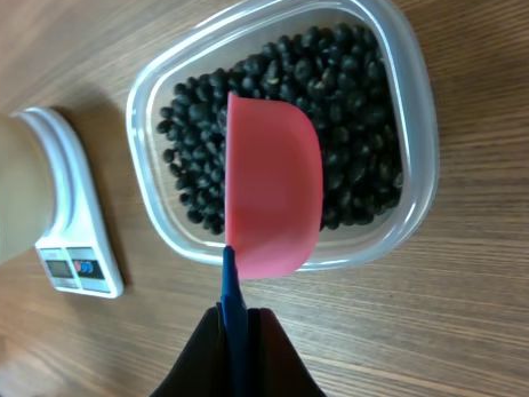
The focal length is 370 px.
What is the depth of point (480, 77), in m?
0.171
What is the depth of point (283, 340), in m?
0.074
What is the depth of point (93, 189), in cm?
38.4
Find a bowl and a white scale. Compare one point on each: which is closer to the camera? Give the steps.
Bowl: pixel (289, 8), depth ≈ 15.1 cm
White scale: pixel (74, 248), depth ≈ 41.2 cm
Depths: 15.1 < 41.2
Closer: bowl
